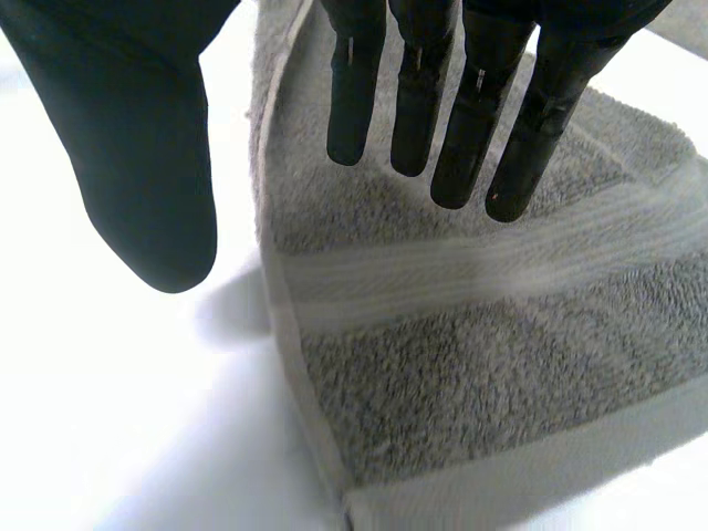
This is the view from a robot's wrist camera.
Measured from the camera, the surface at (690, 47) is 60.5 centimetres away.
